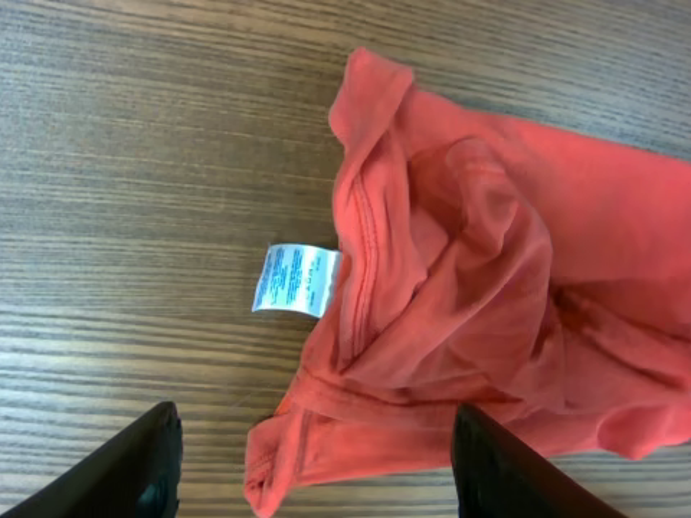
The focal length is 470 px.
(1) How much more distant than the point at <130, 117> is the point at <575, 68> in centimetres? Use a full sentence.
Solution: The depth gap between the point at <130, 117> and the farther point at <575, 68> is 4.4 cm.
(2) If you stretched a string from the point at <72, 425> straight to the point at <130, 117>, how long would it be in centimetres? Use a full sentence.
Solution: Measured in 3D, the distance from the point at <72, 425> to the point at <130, 117> is 14.7 cm.
(3) How far is the point at <493, 51> located from the point at <66, 192> in centimetres? Use a full sentence.
Solution: The distance of the point at <493, 51> from the point at <66, 192> is about 19.5 cm.
